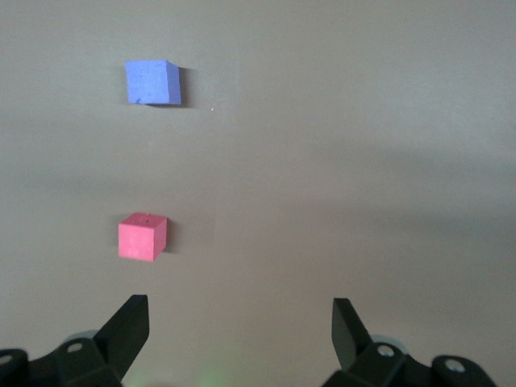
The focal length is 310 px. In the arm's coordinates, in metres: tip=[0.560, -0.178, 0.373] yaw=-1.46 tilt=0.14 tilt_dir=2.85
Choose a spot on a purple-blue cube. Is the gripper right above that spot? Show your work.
Purple-blue cube: pixel (153, 80)
Where the gripper would land: (266, 185)
Offset right in the image ≈ -0.157 m
Offset up in the image ≈ 0.166 m
Image right, in the arm's axes = (cos(yaw), sin(yaw)) = (cos(-1.46), sin(-1.46)) = (0.111, -0.994)
Image up, in the arm's axes = (-sin(yaw), cos(yaw)) = (0.994, 0.111)
Move = offset right × image right + offset up × image up = -0.157 × (0.111, -0.994) + 0.166 × (0.994, 0.111) = (0.148, 0.174) m
Target = tip + move = (0.560, -0.178) + (0.148, 0.174) = (0.708, -0.004) m
Length of the move = √(0.148² + 0.174²) = 0.228 m
Lined up (within 0.02 m)? 0.228 ≥ 0.02, so no
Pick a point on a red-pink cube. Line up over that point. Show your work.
Red-pink cube: pixel (142, 233)
Where the gripper would land: (266, 185)
Offset right in the image ≈ -0.202 m
Offset up in the image ≈ -0.068 m
Image right, in the arm's axes = (cos(yaw), sin(yaw)) = (cos(-1.46), sin(-1.46)) = (0.111, -0.994)
Image up, in the arm's axes = (-sin(yaw), cos(yaw)) = (0.994, 0.111)
Move = offset right × image right + offset up × image up = -0.202 × (0.111, -0.994) + (-0.068) × (0.994, 0.111) = (-0.090, 0.193) m
Target = tip + move = (0.560, -0.178) + (-0.090, 0.193) = (0.470, 0.015) m
Length of the move = √((-0.090)² + 0.193²) = 0.213 m
Lined up already (within 0.02 m)? 0.213 ≥ 0.02, so no
